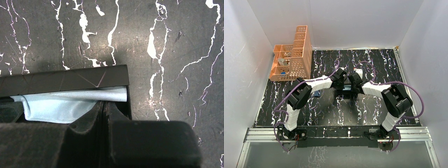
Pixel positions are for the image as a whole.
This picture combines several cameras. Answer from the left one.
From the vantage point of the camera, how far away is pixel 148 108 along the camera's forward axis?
0.509 ft

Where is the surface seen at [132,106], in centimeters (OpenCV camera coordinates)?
(2.3, 2.4, 15.5)

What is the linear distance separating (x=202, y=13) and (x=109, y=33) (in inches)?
3.76

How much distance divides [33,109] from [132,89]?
11.0 cm

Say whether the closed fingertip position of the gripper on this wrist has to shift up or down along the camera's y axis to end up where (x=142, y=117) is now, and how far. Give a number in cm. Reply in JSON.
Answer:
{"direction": "down", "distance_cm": 2.0}

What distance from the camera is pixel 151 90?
5.97 inches

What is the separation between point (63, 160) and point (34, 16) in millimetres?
156

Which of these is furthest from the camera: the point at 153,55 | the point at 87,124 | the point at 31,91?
the point at 153,55

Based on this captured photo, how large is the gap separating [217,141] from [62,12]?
22.5 centimetres

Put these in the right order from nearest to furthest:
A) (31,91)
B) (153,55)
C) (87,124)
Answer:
(87,124) → (31,91) → (153,55)

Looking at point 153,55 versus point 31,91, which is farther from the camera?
point 153,55

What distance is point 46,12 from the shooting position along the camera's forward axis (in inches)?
5.46

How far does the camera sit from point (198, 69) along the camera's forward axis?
0.481 feet

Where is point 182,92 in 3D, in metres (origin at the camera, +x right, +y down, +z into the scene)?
(0.078, 0.008, 0.151)

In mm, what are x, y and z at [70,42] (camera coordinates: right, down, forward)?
(-44, -45, 144)

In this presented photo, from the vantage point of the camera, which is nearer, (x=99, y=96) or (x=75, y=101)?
(x=99, y=96)

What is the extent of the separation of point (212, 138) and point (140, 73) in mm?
115

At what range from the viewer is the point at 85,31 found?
0.141m

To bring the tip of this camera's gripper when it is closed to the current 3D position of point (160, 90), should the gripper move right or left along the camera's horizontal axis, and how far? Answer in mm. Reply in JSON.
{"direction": "right", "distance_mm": 61}

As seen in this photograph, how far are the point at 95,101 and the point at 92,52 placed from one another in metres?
0.052

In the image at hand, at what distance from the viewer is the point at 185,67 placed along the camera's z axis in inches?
5.77

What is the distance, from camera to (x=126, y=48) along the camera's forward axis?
0.472 feet

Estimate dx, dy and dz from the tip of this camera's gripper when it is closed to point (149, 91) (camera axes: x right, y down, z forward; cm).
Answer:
(4.9, -1.0, 0.2)

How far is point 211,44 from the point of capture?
14.2 cm

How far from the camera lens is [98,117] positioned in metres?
0.093

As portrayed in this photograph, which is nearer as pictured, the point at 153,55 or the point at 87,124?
the point at 87,124

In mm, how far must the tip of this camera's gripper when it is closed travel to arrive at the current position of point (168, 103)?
72
